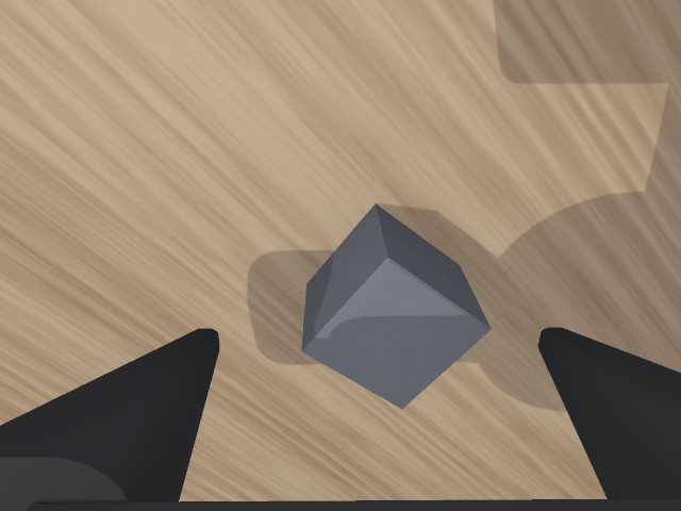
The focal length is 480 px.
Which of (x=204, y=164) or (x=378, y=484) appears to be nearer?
(x=204, y=164)

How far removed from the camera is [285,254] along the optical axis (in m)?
0.122

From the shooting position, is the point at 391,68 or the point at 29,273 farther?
the point at 29,273

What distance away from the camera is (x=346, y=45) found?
0.326 ft

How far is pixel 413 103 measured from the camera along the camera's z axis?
4.15 inches

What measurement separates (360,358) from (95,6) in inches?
3.52

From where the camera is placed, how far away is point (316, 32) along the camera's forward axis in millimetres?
98

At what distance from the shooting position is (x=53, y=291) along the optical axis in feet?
0.413

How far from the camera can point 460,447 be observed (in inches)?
6.20

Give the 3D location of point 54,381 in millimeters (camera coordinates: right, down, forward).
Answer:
(-84, 37, 140)

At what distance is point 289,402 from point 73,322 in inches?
2.58

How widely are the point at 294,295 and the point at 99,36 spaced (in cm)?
7.3

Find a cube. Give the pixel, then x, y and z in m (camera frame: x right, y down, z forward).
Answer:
(389, 310), at (0.010, 0.011, 0.097)

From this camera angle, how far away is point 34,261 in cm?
12.2

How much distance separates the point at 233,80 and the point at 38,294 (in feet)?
0.256

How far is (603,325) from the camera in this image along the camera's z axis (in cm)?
13.5

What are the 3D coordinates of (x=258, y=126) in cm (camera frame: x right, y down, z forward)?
(-1.8, -2.9, 10.7)
